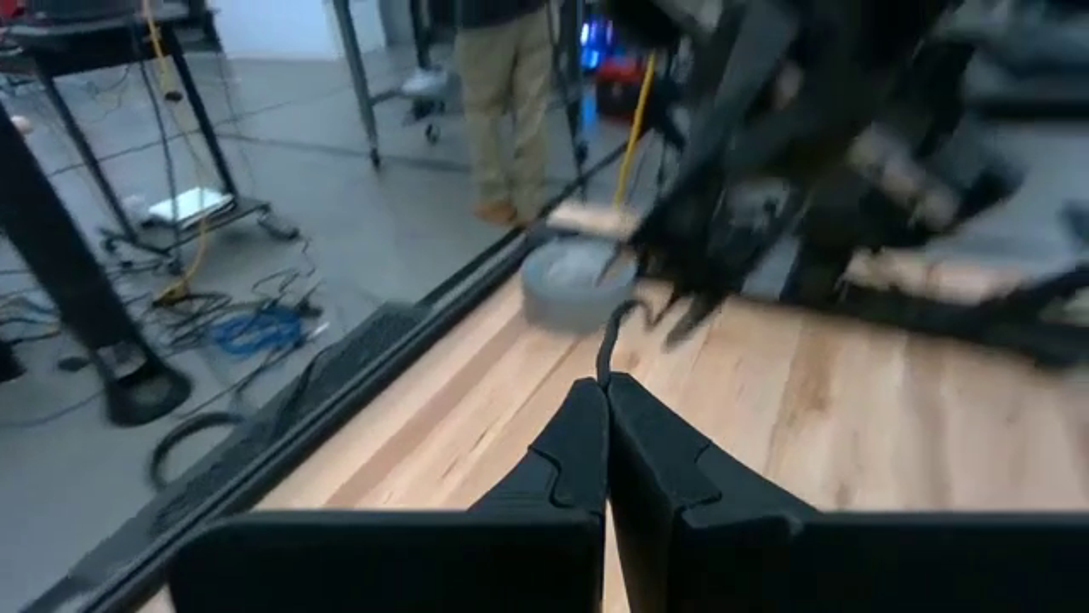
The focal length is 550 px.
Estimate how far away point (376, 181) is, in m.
3.066
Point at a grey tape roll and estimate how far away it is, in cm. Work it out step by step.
Location: (572, 297)
Endpoints: (523, 285), (633, 285)
Size in the image = 633 - 523 = 110 px
True size ≈ 12.3 cm
Distance = focal length × true size / size in the image = 550 × 12.3 / 110 = 61.5 cm
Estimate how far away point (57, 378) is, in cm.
182.0
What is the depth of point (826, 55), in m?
0.206
